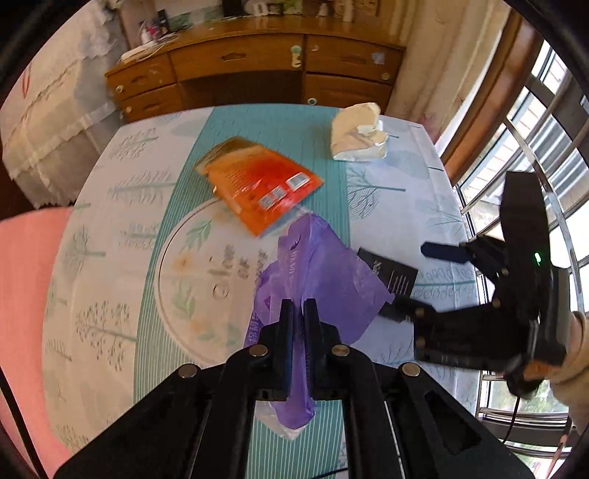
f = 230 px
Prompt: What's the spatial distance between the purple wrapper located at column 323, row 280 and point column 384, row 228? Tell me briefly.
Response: Best guess: 15.8 cm.

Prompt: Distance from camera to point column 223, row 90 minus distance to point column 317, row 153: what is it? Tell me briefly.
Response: Just about 39.1 cm.

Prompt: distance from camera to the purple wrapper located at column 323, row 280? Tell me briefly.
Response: About 12.9 cm from the camera.

